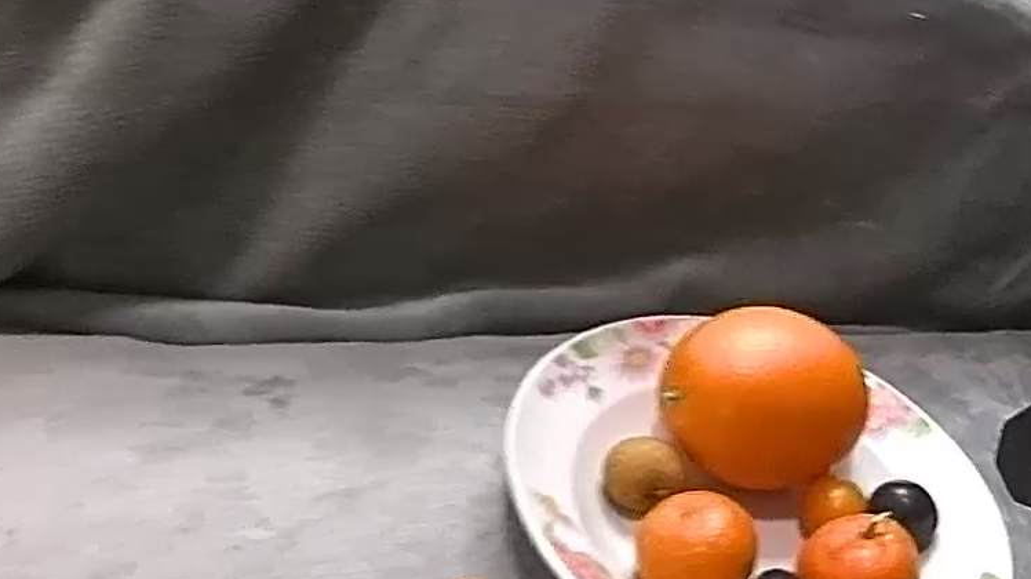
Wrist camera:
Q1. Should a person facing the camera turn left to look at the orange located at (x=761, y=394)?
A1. Yes.

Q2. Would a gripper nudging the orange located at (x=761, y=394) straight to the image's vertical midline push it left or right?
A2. Left.

